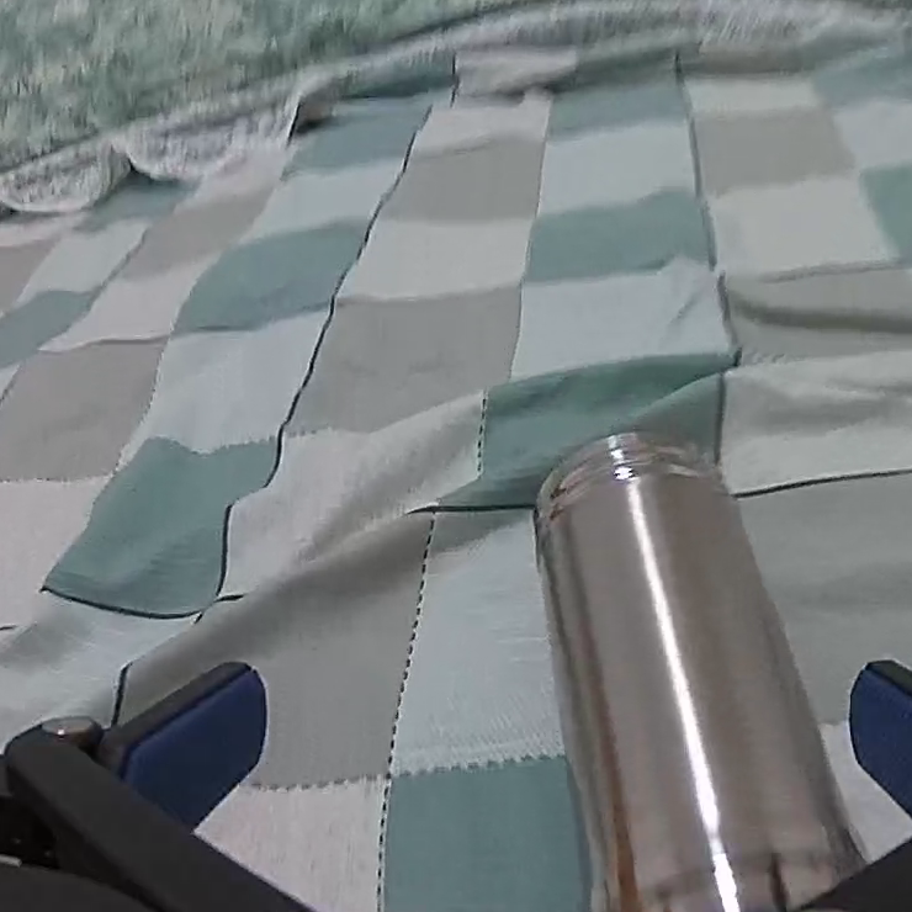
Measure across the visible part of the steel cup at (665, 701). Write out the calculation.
True size ≈ 5.9 cm
Edge pixels: (563, 737), (794, 656)
Apparent size = √((794 - 563)² + (737 - 656)²) = 245 px
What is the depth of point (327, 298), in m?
0.476
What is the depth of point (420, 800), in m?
0.243
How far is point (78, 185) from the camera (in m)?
0.706
